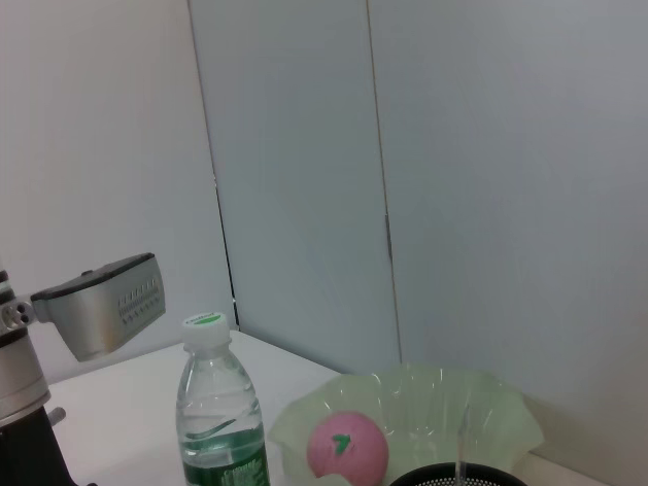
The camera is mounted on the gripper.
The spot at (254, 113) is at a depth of 0.802 m.
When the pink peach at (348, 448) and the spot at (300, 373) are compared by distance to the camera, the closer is the pink peach at (348, 448).
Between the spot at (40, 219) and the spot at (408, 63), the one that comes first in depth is the spot at (408, 63).
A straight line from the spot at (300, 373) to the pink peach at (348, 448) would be 0.282 m long.
